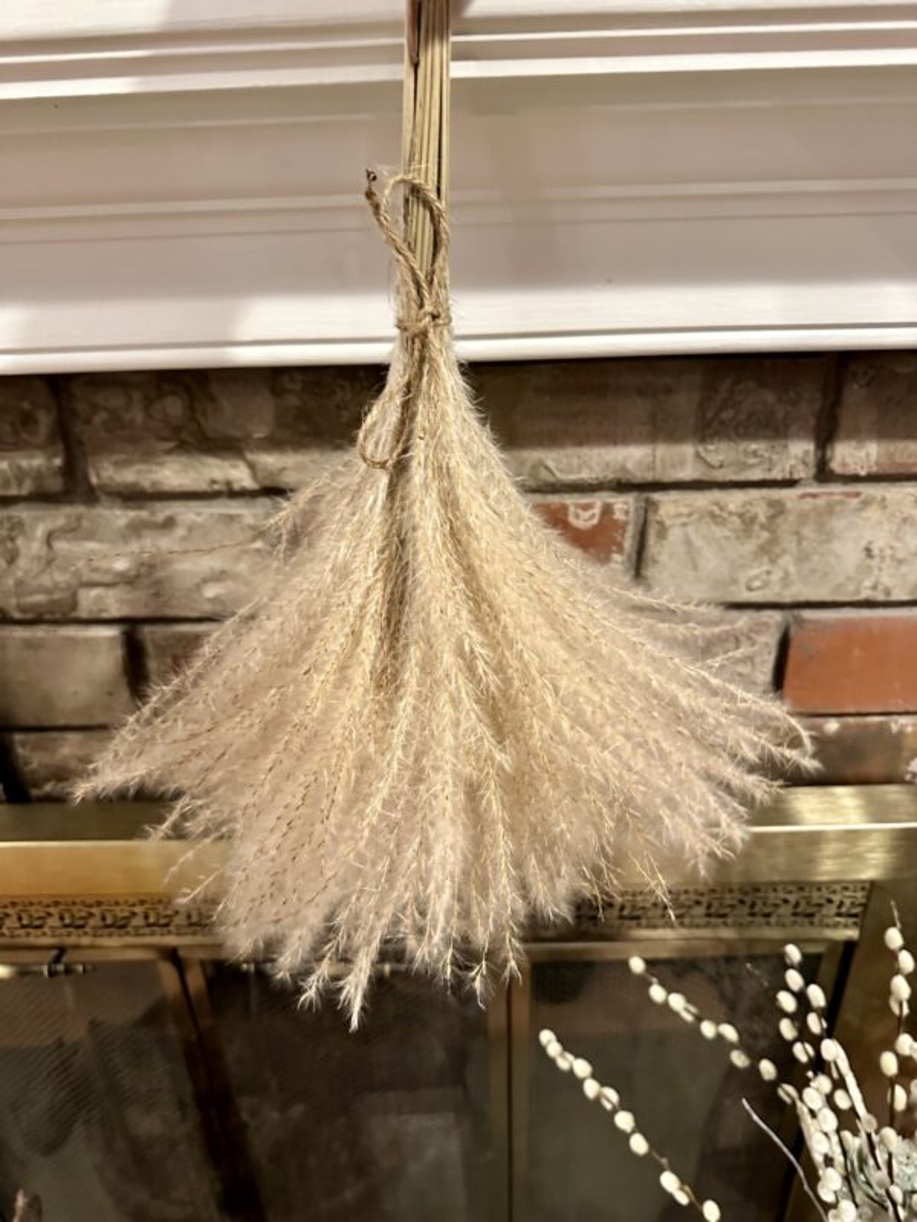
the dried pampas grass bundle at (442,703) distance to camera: 66.8 centimeters
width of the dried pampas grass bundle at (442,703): 44.4 centimeters
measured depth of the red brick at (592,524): 85.0 centimeters
